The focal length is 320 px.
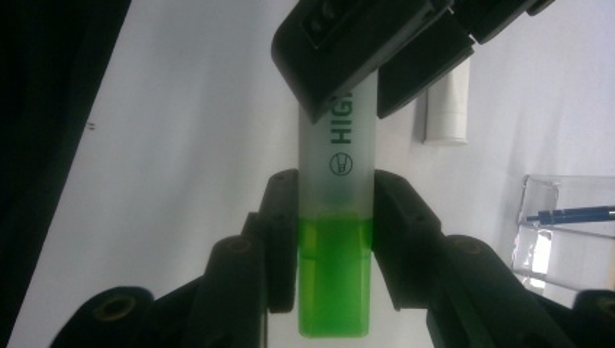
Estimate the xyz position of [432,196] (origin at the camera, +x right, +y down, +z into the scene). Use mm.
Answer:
(89, 16, 222)

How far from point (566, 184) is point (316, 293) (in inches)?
10.19

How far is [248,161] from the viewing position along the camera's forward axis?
0.527ft

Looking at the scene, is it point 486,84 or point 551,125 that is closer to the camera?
point 486,84

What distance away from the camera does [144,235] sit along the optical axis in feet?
0.46

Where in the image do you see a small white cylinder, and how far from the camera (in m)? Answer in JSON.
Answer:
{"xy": [446, 109], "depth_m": 0.196}

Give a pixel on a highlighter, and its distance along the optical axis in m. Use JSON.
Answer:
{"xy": [337, 145], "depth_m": 0.077}

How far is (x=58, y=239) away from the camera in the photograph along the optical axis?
12.6 cm

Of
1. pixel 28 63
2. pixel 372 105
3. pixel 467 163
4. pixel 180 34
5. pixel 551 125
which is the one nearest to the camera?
pixel 372 105

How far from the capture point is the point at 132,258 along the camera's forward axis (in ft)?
0.46

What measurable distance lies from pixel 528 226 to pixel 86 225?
1.003 feet

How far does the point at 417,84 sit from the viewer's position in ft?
0.38

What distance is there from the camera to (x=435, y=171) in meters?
0.22

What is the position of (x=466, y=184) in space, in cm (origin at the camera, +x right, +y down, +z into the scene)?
(12.0, 0.8, 23.7)

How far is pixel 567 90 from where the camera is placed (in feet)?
0.98

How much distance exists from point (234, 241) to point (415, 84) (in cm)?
8.8

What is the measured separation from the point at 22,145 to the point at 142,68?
54 millimetres

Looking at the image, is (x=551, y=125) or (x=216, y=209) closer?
(x=216, y=209)

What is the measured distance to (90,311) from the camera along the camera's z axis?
0.173ft
